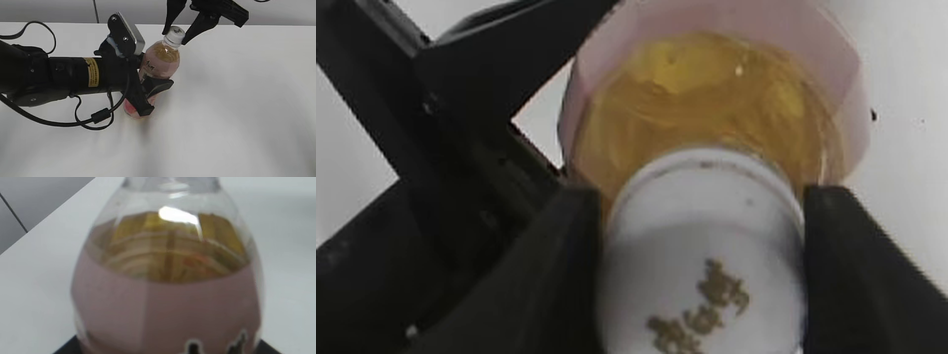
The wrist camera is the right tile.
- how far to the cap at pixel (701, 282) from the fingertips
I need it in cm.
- approx. 1.1 centimeters
